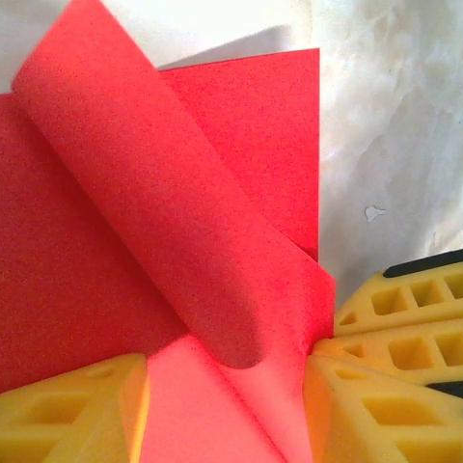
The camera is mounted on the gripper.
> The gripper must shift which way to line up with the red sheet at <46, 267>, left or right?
left
